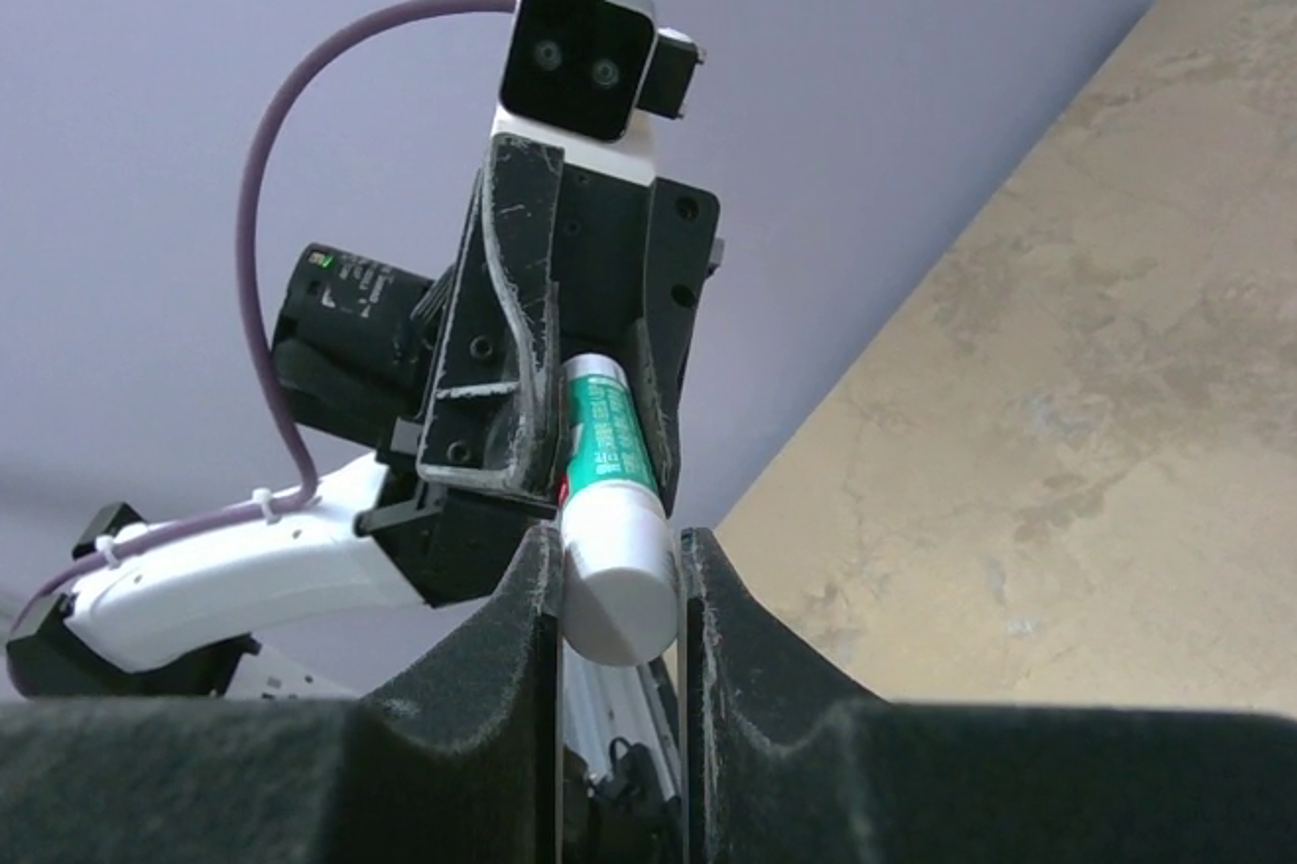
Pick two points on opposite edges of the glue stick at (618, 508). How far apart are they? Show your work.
Real size ≈ 1.7 cm
Opposite edges: (561, 511), (661, 507)
Size in pixels = √((661 - 561)² + (511 - 507)²) = 100 px
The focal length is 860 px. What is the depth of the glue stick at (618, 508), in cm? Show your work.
Distance = focal length × real size / size in pixels = 860 × 1.7 / 100 = 14.6 cm
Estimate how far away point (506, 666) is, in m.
0.093
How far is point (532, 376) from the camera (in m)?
0.182
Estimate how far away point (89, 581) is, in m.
0.421
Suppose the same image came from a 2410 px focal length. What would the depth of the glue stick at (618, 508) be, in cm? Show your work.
Distance = focal length × real size / size in pixels = 2410 × 1.7 / 100 = 41.0 cm
